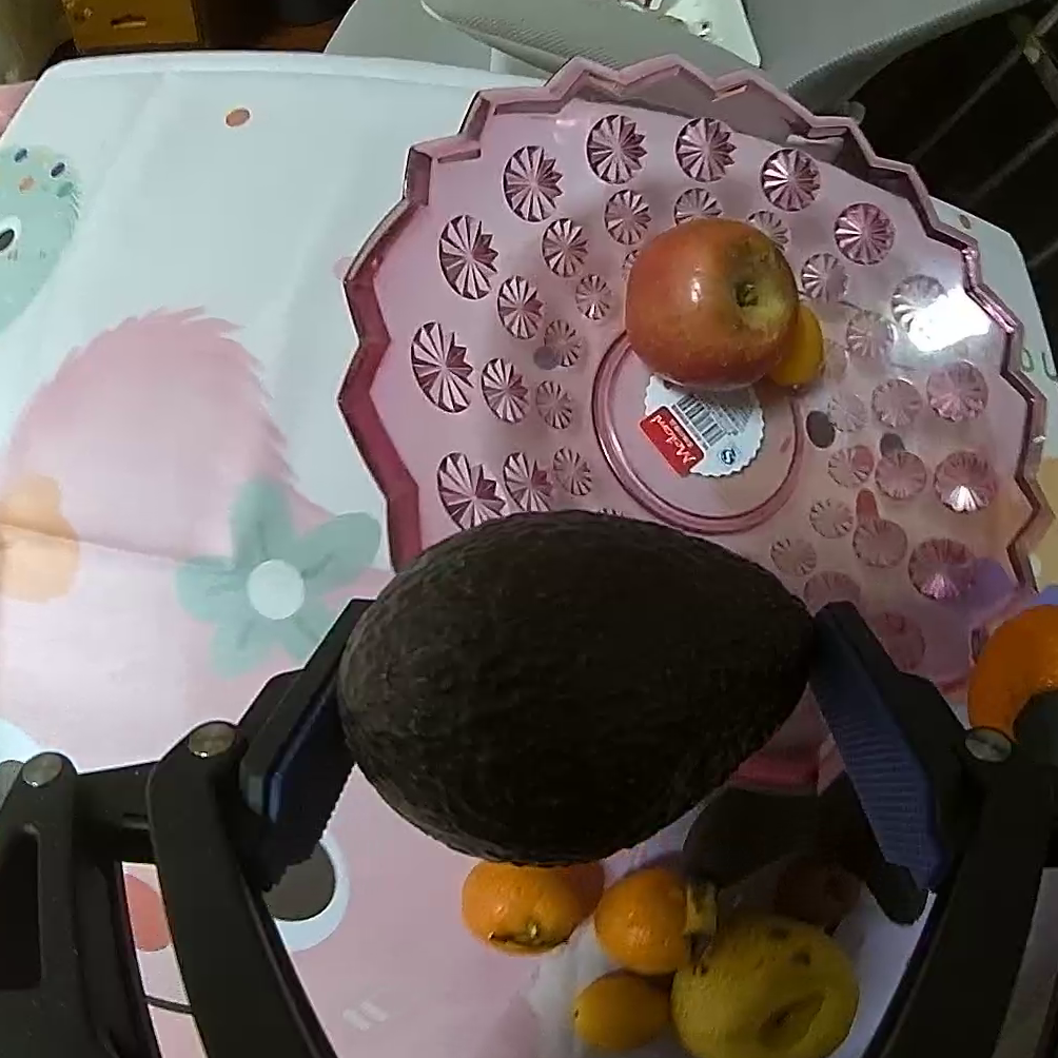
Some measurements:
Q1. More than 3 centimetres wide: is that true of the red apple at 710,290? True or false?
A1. true

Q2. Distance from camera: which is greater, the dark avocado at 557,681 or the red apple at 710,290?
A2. red apple

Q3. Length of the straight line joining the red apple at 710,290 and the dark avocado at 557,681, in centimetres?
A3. 16.7

